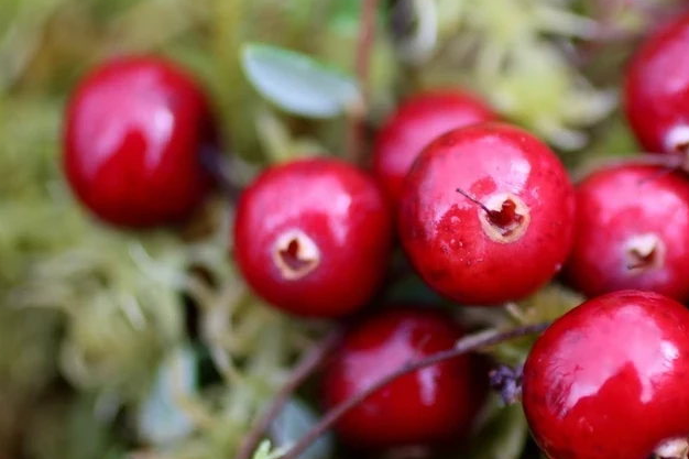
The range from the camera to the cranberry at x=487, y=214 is 3.3 in.
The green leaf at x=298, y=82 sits 4.1 in from the camera.
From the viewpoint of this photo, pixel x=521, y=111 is 4.3 in away.
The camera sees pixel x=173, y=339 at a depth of 4.2 in.
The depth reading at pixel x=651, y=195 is 3.6 in.
